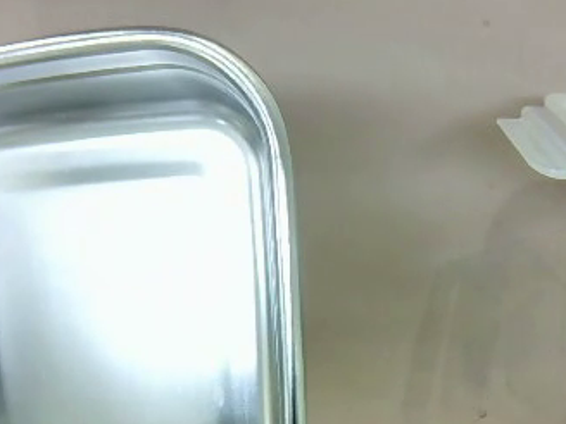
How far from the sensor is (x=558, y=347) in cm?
31.3

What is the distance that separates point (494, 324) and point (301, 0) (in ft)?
0.648

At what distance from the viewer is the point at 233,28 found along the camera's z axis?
12.60 inches

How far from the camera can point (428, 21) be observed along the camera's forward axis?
1.027 feet

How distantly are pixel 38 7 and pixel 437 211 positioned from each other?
0.246 m

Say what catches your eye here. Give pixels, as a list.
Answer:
- empty container (285,219)

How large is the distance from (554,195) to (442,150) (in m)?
0.065

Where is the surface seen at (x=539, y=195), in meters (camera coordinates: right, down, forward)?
(0.135, -0.012, 0.312)

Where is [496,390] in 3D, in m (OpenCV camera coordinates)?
(0.117, 0.094, 0.316)

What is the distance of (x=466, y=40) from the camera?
312 millimetres

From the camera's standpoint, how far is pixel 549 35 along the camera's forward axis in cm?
30.9

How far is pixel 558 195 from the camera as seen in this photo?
0.311 metres

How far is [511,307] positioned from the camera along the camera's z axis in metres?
0.314

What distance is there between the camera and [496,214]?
314mm

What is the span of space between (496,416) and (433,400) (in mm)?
37
